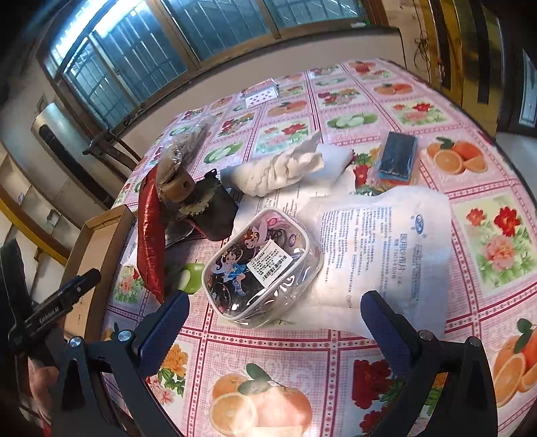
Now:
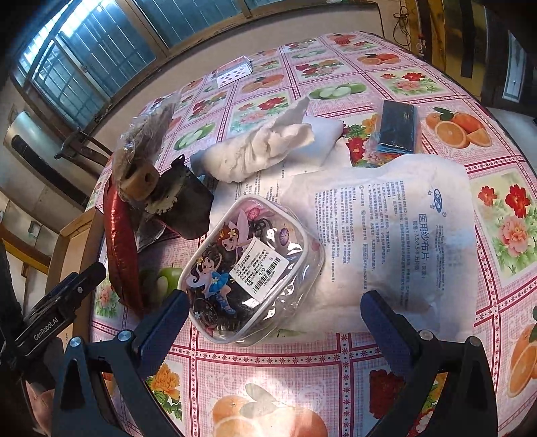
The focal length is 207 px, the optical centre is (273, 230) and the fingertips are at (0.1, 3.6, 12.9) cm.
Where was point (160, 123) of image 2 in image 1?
[197, 140]
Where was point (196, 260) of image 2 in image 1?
[222, 254]
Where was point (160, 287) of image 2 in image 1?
[182, 278]
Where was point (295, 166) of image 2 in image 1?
[308, 187]
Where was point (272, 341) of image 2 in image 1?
[273, 327]
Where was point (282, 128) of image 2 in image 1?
[299, 155]
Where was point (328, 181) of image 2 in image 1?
[334, 203]
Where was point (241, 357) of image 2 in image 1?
[246, 339]
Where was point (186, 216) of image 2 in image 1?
[213, 220]
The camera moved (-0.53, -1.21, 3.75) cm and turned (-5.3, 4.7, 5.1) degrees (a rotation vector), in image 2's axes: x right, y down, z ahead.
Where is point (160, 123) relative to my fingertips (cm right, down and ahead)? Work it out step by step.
Match in image 1: (197, 140)
Lens distortion: too large to triangulate
Depth by eye ≈ 13.7 cm
Right of the camera ≈ -9.5 cm
Down from the camera ≈ -9.0 cm
Offset = (right, down, depth) - fingertips = (-9.5, -9.0, 13.7) - (0.1, 3.6, 12.9) = (-9.6, -12.6, 0.8) cm
Would closing now pinch that exact spot? no
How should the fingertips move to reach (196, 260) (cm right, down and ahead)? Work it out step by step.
Match in image 1: (222, 254)
Lens distortion: small
Without the rotation = (222, 254) rotated by (5.3, -4.7, -5.1) degrees = (206, 240)
Shift in y = 240 - 260 = -20 px
Pixels from centre = 240 - 230 = 10 px
Depth = (focal length · move down - pixels from centre · move ahead) / shift = (207 · (-1.21) - 10 · 3.75) / (-20) = (-250.47 - 37.5) / (-20) = -287.97 / (-20) = 14.4 cm
Right of the camera ≈ -5.7 cm
Down from the camera ≈ 2.2 cm
Offset = (right, down, depth) - fingertips = (-5.7, 2.2, 14.4) - (0.1, 3.6, 12.9) = (-5.8, -1.4, 1.5) cm
Would closing now pinch that exact spot? no
